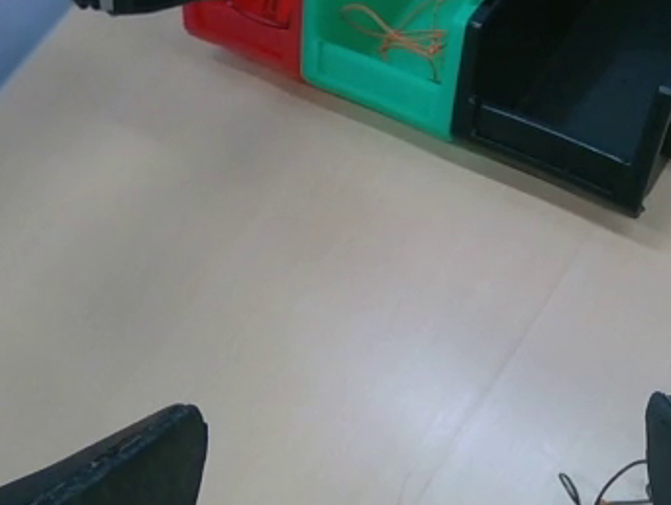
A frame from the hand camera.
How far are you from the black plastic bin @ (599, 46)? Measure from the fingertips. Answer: Measured at the fingertips, my distance to the black plastic bin is 38.0 cm.
